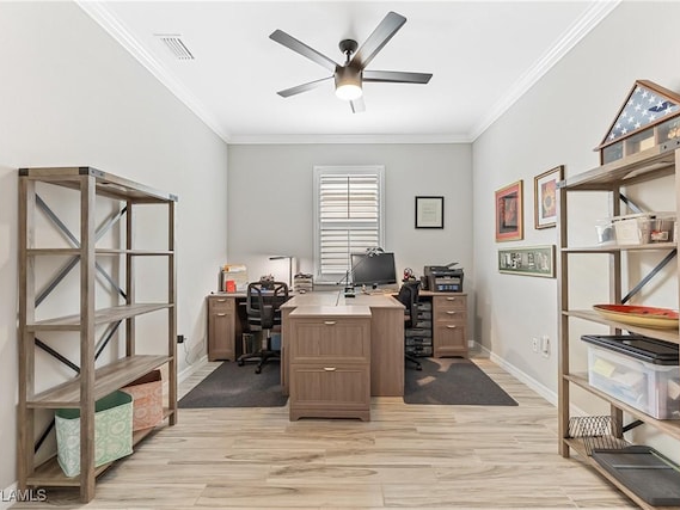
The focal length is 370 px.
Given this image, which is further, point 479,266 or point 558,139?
point 479,266

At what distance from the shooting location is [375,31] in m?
2.10

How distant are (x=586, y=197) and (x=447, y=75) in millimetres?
1596

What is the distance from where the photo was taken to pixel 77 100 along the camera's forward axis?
218 centimetres

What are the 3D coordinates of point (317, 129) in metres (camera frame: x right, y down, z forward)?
(-0.28, -1.58, 4.62)

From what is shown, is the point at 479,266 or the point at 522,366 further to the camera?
the point at 479,266

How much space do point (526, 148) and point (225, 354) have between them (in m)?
3.75

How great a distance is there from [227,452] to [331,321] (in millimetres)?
1013

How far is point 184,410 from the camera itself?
2.84m

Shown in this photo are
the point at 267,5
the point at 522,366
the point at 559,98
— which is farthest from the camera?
the point at 522,366

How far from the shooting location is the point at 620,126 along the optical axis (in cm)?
200

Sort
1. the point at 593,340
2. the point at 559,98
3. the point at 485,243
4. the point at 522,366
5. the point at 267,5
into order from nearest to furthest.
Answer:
the point at 593,340 < the point at 267,5 < the point at 559,98 < the point at 522,366 < the point at 485,243

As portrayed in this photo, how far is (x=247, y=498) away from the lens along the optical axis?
5.86 ft

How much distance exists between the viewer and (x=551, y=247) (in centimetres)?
291

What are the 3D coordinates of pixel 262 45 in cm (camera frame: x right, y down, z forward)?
(-58, -156, 274)

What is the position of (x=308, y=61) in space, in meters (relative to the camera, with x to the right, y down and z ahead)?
(-0.25, -1.57, 2.97)

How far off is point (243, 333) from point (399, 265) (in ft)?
7.11

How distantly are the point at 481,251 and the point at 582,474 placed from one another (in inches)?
115

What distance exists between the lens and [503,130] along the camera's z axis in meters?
3.79

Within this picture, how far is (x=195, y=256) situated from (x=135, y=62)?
1.82 metres

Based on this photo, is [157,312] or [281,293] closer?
[157,312]

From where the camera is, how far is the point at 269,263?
4.84 meters

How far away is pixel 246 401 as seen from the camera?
2.97 metres
